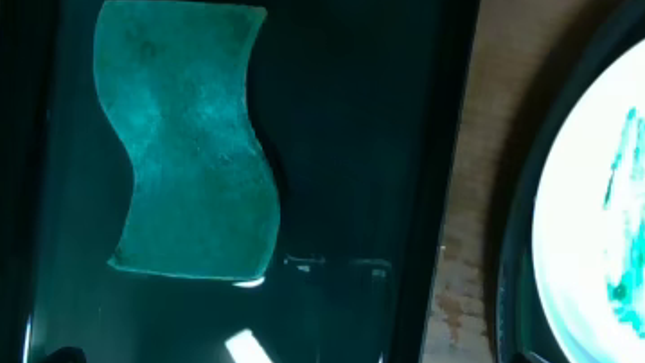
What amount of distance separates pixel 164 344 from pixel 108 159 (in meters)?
0.09

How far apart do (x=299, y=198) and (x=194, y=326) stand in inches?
3.09

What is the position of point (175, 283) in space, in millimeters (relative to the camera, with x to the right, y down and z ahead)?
(-70, 48, 273)

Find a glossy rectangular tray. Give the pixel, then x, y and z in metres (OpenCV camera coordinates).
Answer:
[24,121], at (-0.134, -0.027, 0.254)

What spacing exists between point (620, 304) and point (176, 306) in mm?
201

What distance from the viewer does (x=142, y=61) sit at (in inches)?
9.28

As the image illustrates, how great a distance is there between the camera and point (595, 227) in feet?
0.86

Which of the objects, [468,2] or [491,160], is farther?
[491,160]

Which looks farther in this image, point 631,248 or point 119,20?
point 631,248

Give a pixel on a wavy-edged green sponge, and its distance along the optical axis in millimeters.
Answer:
[187, 137], 242 millimeters

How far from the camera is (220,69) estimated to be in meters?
0.24

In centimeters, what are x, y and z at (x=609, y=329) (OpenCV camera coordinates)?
(12.7, 6.6, 26.4)

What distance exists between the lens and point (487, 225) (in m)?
0.27

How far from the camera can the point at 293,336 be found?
0.27 meters

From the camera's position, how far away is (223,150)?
9.63 inches

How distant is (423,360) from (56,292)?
177 mm

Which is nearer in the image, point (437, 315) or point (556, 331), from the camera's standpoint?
point (556, 331)

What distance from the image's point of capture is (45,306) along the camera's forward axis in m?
0.27

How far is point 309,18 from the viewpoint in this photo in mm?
264
